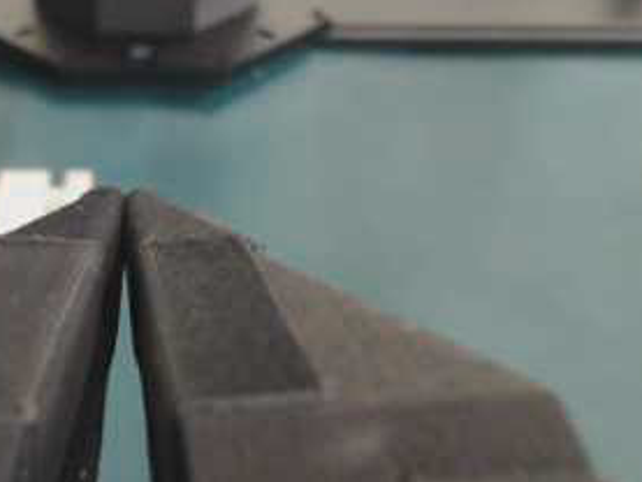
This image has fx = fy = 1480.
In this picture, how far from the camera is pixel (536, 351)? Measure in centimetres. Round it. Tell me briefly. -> Looking through the camera, pixel (536, 351) is about 64 cm away.
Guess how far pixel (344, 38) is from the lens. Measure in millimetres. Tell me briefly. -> Pixel (344, 38) appears at a camera distance of 871 mm.
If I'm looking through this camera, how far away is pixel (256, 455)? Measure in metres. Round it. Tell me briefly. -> In camera coordinates, pixel (256, 455) has a depth of 0.09 m.
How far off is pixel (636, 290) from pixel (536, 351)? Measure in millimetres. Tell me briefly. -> A straight line from pixel (536, 351) to pixel (636, 290) would be 70 mm long.
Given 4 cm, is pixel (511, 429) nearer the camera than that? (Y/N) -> N
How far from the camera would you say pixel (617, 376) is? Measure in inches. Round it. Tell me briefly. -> The estimated depth of pixel (617, 376) from the camera is 25 in.
